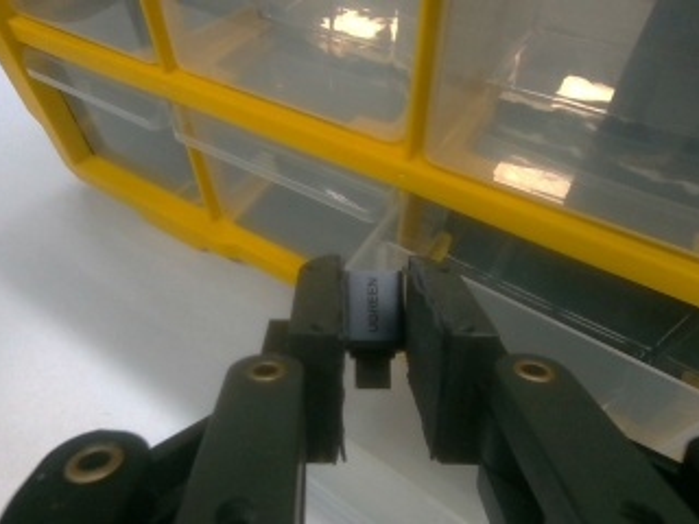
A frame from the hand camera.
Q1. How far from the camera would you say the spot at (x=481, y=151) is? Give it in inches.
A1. 6.1

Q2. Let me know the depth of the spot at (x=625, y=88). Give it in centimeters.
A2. 12.4

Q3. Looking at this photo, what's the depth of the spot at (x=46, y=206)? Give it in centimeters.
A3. 32.6

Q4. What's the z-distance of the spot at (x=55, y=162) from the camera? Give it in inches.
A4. 14.0

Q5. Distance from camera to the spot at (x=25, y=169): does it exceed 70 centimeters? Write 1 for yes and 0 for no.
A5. 0

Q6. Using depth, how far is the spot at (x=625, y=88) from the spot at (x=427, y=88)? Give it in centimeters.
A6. 5.3

